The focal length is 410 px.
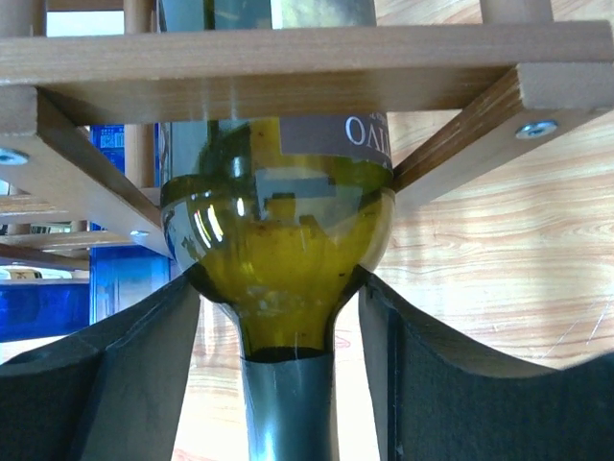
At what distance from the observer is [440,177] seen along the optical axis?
118mm

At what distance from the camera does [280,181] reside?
0.106 m

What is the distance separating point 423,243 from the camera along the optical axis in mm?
260

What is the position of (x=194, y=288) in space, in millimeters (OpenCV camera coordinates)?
(-35, 18, 128)

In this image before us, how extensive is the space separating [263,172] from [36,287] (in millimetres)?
447

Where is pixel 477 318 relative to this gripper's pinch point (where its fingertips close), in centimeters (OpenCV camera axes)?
(10.7, 3.1, 8.9)

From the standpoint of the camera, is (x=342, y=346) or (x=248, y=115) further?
(x=342, y=346)

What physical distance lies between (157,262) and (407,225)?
19.1cm

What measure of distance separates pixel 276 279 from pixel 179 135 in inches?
1.93

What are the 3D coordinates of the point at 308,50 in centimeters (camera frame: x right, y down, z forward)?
(0.0, -3.2, 7.2)

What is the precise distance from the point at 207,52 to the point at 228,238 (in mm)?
51

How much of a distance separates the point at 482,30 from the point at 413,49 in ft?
0.044

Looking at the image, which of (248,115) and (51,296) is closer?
(248,115)

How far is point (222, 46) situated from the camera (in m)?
0.071

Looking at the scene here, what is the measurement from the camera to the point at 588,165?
0.210m

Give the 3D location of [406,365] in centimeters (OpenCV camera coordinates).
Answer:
(2.0, 2.7, 8.2)

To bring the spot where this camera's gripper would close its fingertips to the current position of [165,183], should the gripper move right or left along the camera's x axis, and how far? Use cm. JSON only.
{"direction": "left", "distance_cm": 3.2}

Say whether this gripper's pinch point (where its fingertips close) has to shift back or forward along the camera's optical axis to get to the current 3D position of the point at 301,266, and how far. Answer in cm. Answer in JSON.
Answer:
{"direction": "back", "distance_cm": 3.8}

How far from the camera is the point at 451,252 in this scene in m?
0.249

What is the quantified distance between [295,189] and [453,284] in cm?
17.2

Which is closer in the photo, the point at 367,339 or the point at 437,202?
the point at 367,339

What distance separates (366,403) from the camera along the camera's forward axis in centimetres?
27.8

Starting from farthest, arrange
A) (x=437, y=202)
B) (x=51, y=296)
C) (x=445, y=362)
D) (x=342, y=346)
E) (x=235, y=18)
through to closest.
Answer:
(x=51, y=296) > (x=342, y=346) > (x=437, y=202) > (x=235, y=18) > (x=445, y=362)

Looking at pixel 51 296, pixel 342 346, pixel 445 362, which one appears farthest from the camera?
pixel 51 296

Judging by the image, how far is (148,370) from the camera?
9.1 centimetres

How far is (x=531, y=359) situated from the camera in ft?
0.722

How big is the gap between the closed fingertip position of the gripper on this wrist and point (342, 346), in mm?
160
